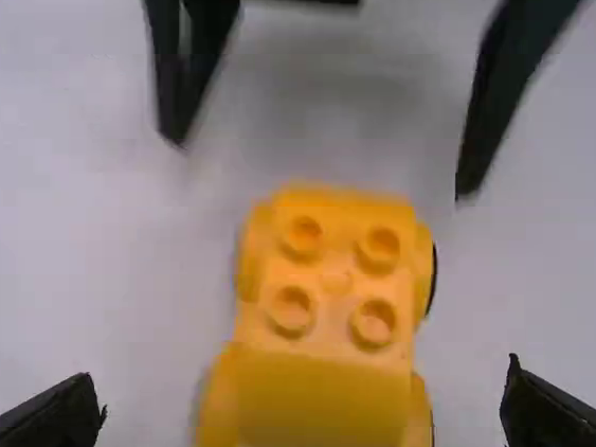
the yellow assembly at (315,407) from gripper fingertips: 0.3 inches.
